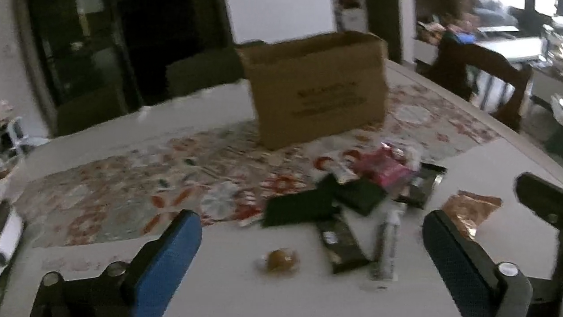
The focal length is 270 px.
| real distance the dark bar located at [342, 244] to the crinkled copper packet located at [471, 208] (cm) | 15 |
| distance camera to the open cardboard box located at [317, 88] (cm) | 43 |
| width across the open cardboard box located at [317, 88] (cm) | 23 |
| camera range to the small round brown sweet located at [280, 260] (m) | 0.26 |
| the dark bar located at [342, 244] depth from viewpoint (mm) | 271 |
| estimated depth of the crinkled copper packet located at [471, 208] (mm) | 252 |
